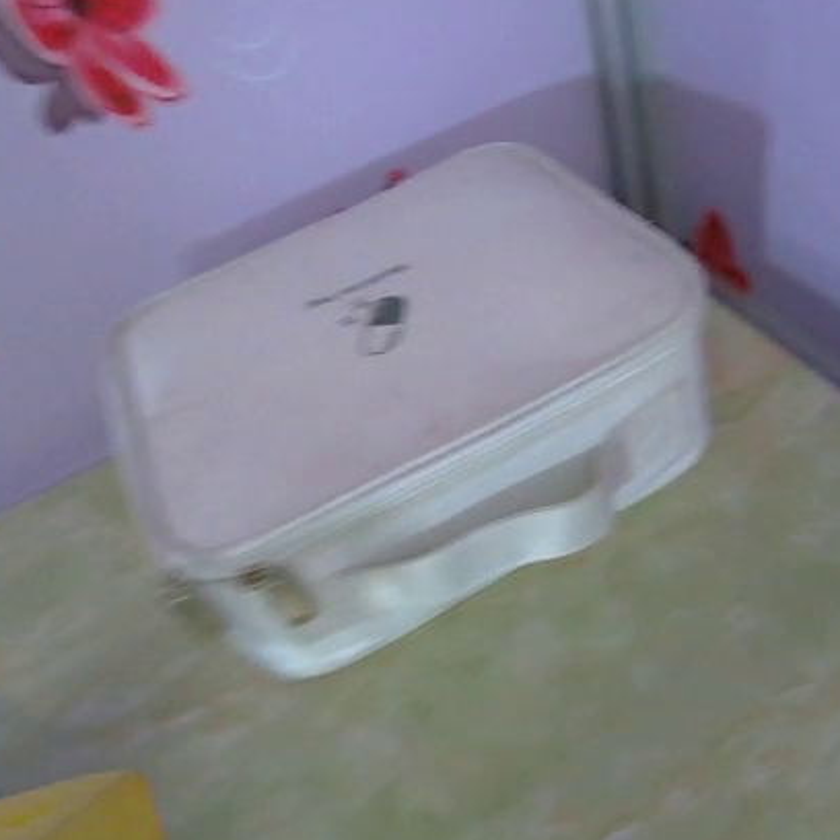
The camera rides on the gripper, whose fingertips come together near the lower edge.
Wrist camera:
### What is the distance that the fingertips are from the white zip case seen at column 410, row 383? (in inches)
10.2 in

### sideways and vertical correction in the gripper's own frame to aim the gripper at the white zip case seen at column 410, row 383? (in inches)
left by 2.2 in, down by 1.1 in

